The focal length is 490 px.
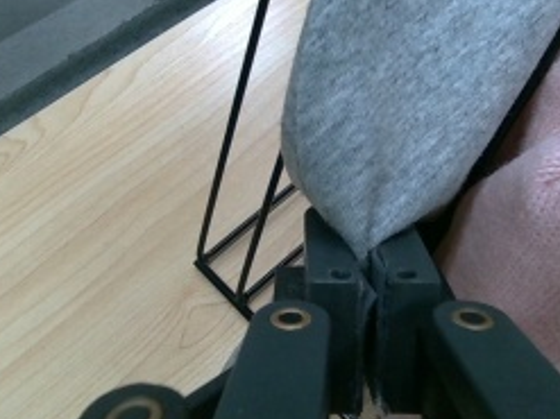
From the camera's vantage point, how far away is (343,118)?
0.288 feet

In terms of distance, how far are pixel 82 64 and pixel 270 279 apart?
1.175m

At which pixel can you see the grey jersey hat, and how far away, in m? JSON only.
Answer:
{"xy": [422, 78], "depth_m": 0.084}

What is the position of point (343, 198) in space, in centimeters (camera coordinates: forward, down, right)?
(9.3, -0.2, 1.2)

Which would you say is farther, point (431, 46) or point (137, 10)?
point (137, 10)

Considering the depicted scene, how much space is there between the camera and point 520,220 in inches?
3.46

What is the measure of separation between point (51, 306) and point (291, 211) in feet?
0.421

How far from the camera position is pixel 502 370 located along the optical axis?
5.9 cm

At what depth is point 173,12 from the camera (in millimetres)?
1325

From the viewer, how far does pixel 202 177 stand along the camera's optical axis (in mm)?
280

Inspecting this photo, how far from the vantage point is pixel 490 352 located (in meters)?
0.063

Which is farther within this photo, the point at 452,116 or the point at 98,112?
the point at 98,112

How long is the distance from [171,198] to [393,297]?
0.691 ft

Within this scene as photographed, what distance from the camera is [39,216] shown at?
27.6cm

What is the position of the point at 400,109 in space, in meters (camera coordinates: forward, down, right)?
(0.086, -0.018, 0.021)

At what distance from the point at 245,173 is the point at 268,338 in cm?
21.6

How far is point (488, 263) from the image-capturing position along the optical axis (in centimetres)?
9.0

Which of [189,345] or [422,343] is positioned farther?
[189,345]
